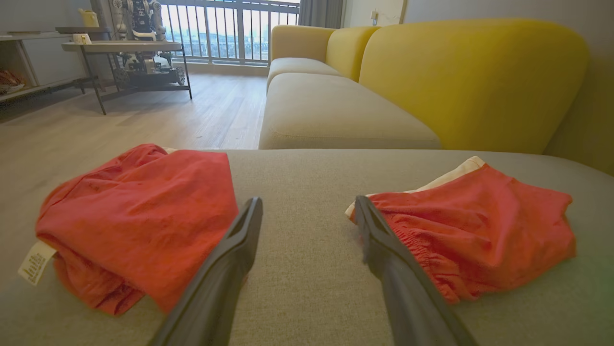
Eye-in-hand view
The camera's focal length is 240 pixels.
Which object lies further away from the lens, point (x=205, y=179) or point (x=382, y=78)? point (x=382, y=78)
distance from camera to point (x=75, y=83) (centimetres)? ~189.9 cm
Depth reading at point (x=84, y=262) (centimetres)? ~18.0 cm
